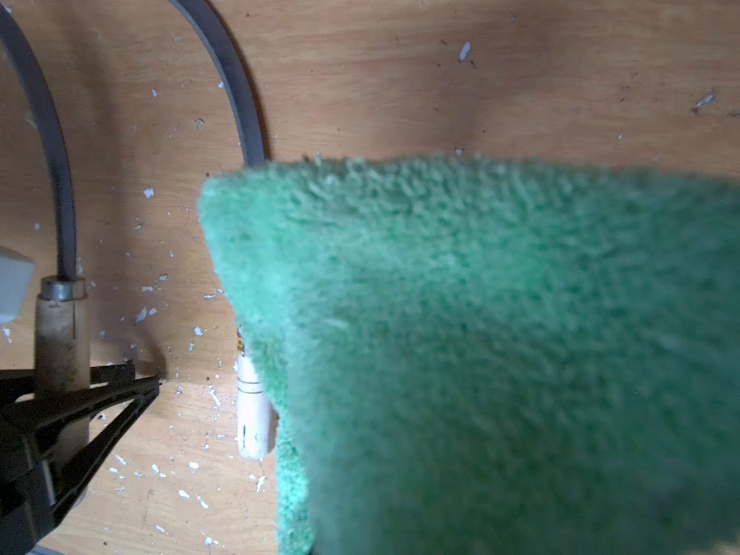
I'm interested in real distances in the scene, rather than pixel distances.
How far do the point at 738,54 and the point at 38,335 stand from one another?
1.192 ft

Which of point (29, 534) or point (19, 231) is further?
point (19, 231)

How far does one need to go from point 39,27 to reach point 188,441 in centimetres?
28.2

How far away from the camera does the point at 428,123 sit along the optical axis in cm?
16.3

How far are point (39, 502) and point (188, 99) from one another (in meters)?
0.21

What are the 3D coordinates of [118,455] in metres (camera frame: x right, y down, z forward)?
(-0.208, 0.137, 0.261)

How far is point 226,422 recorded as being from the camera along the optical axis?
23.1cm

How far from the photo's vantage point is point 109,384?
7.57 inches

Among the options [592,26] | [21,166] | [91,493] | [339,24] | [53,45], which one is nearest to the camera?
[592,26]

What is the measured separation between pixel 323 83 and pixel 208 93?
0.241ft

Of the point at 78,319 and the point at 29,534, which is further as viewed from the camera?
the point at 78,319

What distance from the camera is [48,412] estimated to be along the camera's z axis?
15.7 cm

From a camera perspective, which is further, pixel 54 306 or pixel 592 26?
pixel 54 306

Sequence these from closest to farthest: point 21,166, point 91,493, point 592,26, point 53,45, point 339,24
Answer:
point 592,26, point 339,24, point 53,45, point 21,166, point 91,493

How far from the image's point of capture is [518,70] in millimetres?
150

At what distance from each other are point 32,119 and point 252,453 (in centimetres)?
26.2

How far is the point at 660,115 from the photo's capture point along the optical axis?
0.14 meters

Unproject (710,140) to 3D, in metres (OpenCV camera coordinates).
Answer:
(0.156, -0.059, 0.139)

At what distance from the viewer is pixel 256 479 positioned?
0.23m

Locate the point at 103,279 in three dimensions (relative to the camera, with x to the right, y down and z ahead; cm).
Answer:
(-19.5, 0.1, 23.1)

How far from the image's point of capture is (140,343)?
0.23m

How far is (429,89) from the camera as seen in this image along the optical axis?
0.527 ft

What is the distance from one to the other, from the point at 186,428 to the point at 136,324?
8.2 centimetres
